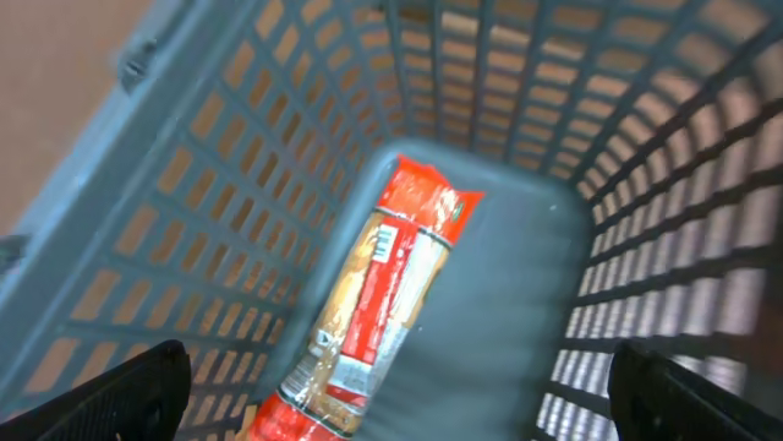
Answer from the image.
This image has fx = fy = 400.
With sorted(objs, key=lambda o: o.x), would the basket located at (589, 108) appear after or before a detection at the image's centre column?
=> After.
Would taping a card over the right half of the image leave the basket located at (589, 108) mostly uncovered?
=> No.
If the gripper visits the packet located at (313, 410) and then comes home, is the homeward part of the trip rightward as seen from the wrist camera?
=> Yes.
